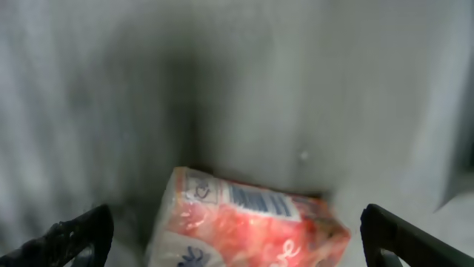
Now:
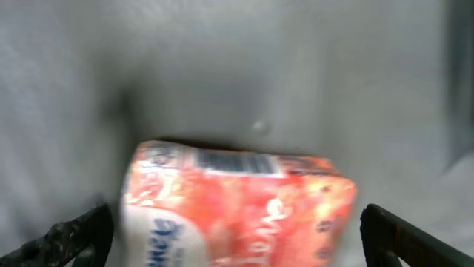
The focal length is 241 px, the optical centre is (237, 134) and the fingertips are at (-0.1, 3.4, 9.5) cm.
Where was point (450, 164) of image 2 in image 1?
[437, 208]
